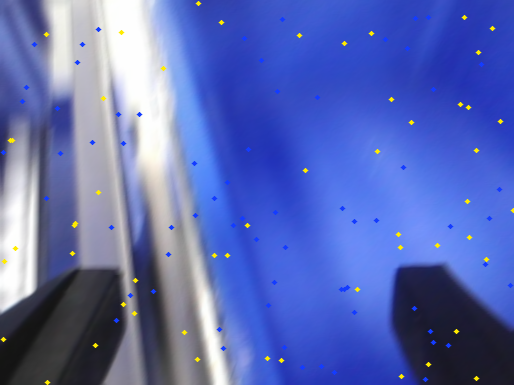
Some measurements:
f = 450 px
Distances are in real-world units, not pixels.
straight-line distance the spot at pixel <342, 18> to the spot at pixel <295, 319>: 306 millimetres
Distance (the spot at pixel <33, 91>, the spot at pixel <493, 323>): 496 millimetres
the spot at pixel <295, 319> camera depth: 359 millimetres
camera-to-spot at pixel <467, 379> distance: 78 millimetres
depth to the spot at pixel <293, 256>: 391 millimetres
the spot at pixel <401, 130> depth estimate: 487 millimetres
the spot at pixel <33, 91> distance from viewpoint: 473 millimetres
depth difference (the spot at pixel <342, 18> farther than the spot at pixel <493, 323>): 371 millimetres
